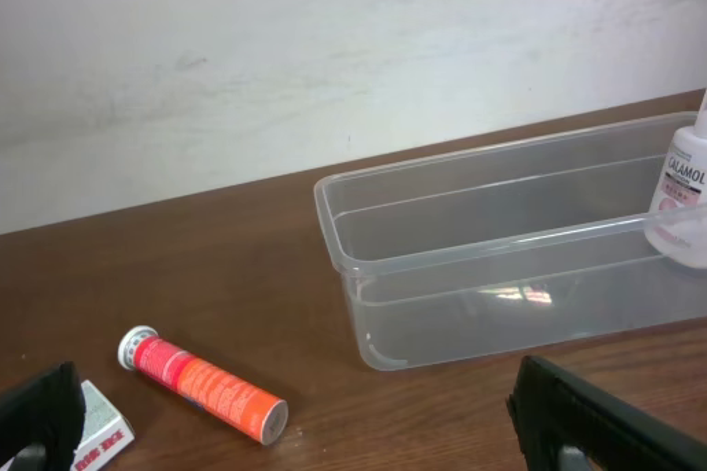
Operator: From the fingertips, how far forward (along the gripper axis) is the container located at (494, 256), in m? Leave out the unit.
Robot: 0.148
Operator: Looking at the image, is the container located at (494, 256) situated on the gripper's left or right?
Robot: right
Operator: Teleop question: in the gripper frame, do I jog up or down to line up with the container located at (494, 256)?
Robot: down
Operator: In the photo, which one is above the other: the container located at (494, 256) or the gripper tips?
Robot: the container located at (494, 256)
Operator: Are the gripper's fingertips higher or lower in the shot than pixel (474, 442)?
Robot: higher
